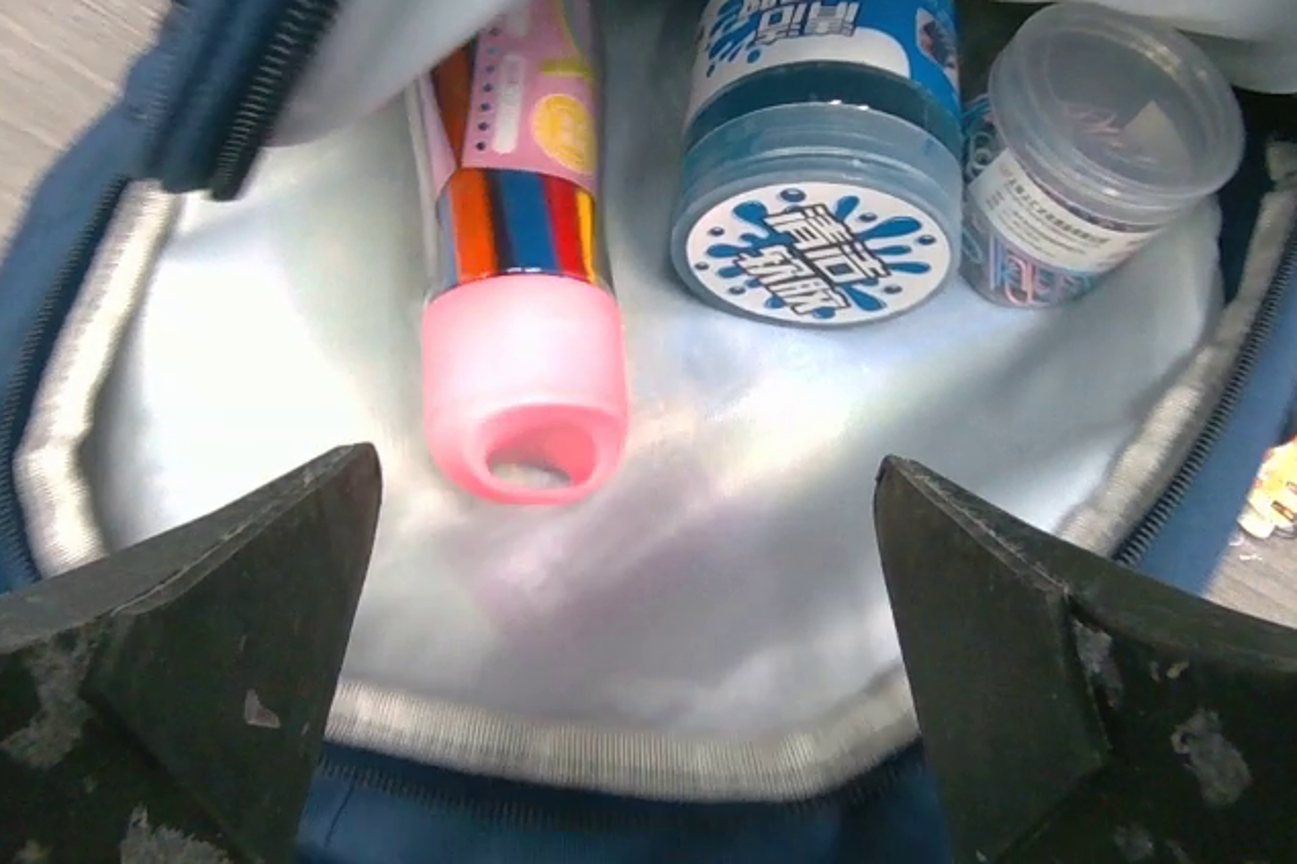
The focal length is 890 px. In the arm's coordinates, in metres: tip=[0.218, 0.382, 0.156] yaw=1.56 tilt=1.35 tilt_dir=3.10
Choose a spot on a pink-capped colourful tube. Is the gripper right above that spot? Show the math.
Pink-capped colourful tube: pixel (517, 323)
Spot straight below the gripper: (568, 633)
Gap right in the picture ≈ -0.019 m
Gap up in the picture ≈ 0.031 m
Picture right, in the arm's axes = (cos(yaw), sin(yaw)) = (cos(1.56), sin(1.56)) = (0.011, 1.000)
Picture up, in the arm's axes = (-sin(yaw), cos(yaw)) = (-1.000, 0.011)
Move = gap right × picture right + gap up × picture up = -0.019 × (0.011, 1.000) + 0.031 × (-1.000, 0.011) = (-0.031, -0.019) m
Target = tip + move = (0.218, 0.382) + (-0.031, -0.019) = (0.187, 0.363) m
Length of the move = √((-0.031)² + (-0.019)²) = 0.036 m
Lined up (within 0.02 m)? 0.036 ≥ 0.02, so no
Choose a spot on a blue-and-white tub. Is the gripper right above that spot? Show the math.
Blue-and-white tub: pixel (822, 129)
Spot straight below the gripper: (568, 633)
Gap right in the picture ≈ 0.039 m
Gap up in the picture ≈ 0.072 m
Picture right, in the arm's axes = (cos(yaw), sin(yaw)) = (cos(1.56), sin(1.56)) = (0.011, 1.000)
Picture up, in the arm's axes = (-sin(yaw), cos(yaw)) = (-1.000, 0.011)
Move = gap right × picture right + gap up × picture up = 0.039 × (0.011, 1.000) + 0.072 × (-1.000, 0.011) = (-0.072, 0.040) m
Target = tip + move = (0.218, 0.382) + (-0.072, 0.040) = (0.146, 0.422) m
Length of the move = √((-0.072)² + 0.040²) = 0.082 m
Lined up (within 0.02 m)? 0.082 ≥ 0.02, so no
